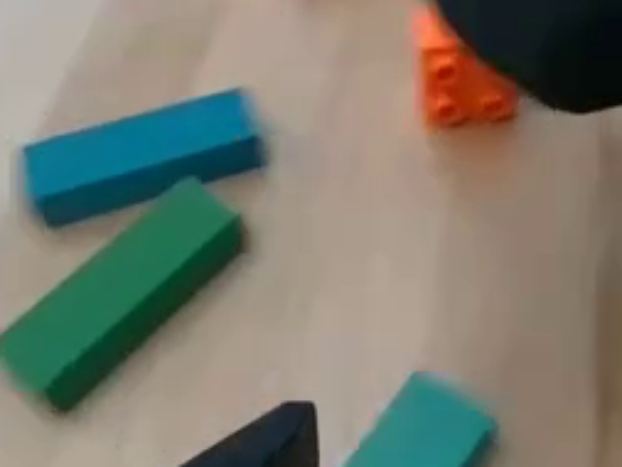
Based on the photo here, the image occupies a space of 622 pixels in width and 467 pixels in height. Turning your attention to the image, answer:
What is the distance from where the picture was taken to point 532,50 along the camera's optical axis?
13.3cm

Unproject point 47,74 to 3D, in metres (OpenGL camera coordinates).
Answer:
(-0.091, 0.055, -0.309)

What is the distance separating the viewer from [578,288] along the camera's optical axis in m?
0.220

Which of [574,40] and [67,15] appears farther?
[67,15]

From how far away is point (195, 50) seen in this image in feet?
1.006

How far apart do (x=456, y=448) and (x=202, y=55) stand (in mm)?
181

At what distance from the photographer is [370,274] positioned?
23.5 cm

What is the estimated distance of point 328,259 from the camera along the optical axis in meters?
0.240

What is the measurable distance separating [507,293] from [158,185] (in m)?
0.114

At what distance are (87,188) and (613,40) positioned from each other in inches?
6.79

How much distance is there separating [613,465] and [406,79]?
152 mm

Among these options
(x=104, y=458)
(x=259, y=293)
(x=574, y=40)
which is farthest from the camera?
(x=259, y=293)

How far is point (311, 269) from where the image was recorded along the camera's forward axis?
0.239m

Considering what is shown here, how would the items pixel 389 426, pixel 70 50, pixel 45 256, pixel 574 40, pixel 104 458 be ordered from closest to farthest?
1. pixel 574 40
2. pixel 389 426
3. pixel 104 458
4. pixel 45 256
5. pixel 70 50

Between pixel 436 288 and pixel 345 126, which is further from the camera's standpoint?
pixel 345 126

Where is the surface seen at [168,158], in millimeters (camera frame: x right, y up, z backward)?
(-42, 22, -257)

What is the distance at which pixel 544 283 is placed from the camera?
0.223 m

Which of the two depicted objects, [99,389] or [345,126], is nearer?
[99,389]

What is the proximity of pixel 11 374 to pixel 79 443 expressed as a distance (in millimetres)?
25

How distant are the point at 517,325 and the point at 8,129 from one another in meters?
0.187

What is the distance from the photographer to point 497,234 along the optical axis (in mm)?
236

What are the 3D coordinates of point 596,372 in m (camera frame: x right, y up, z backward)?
(0.077, -0.037, -0.203)

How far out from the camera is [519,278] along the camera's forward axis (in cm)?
22.5
